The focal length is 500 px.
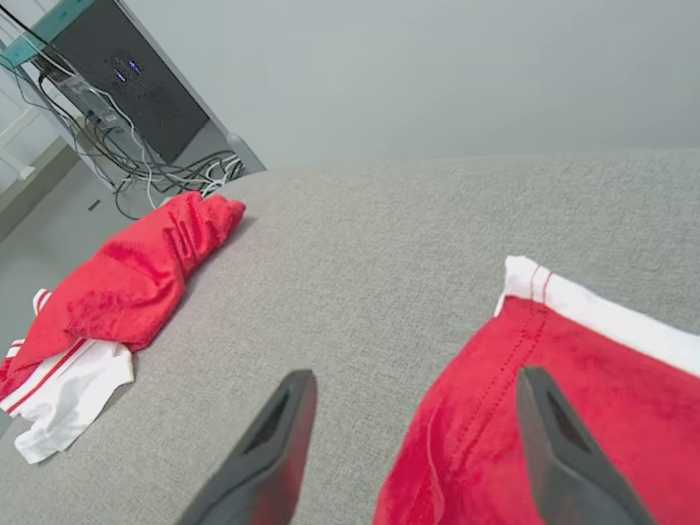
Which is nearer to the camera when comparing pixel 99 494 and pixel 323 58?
pixel 99 494

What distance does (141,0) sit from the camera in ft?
2.80

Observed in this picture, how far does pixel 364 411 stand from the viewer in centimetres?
25.9

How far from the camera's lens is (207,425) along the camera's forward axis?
1.039 ft

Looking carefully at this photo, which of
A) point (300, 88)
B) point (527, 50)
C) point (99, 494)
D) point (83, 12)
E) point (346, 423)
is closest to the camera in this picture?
point (346, 423)

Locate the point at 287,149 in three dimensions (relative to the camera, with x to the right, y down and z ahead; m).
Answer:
(-0.113, -0.208, 0.971)

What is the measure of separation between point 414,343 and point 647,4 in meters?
0.42

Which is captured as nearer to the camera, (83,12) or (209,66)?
(209,66)

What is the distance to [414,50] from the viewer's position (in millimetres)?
650

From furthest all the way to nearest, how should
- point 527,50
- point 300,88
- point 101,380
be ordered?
point 300,88 → point 527,50 → point 101,380

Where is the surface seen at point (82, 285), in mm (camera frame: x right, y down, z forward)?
(-211, 19, 426)

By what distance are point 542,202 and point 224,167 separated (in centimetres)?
139.2

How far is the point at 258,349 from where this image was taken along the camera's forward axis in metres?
0.34

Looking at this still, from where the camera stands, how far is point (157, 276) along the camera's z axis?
447mm

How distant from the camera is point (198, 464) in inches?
11.71

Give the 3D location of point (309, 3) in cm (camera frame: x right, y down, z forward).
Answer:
(-5.0, -33.3, 68.2)

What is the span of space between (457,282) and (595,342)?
0.13m

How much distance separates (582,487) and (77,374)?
40.8 cm

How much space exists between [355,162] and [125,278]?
0.727ft

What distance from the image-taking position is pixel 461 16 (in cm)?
57.8

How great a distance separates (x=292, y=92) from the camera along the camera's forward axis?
2.774 ft

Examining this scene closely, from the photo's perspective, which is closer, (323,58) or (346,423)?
(346,423)

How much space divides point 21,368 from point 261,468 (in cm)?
43.8
